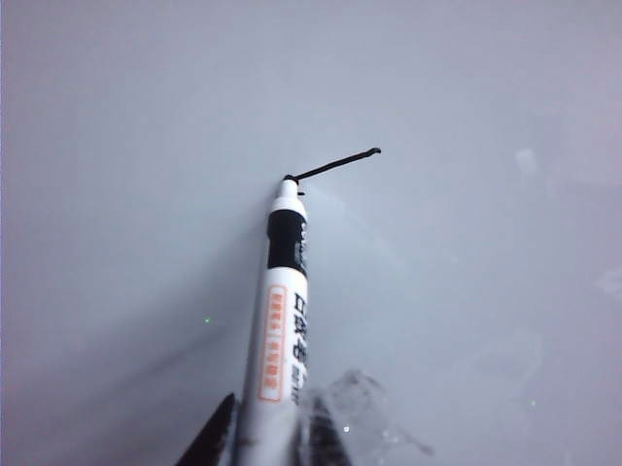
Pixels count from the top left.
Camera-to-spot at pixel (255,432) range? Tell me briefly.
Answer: Roughly 8.2 centimetres.
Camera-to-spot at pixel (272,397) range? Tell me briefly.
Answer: Roughly 8.9 centimetres.
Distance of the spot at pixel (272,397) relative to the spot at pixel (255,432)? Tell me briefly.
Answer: 0.8 centimetres
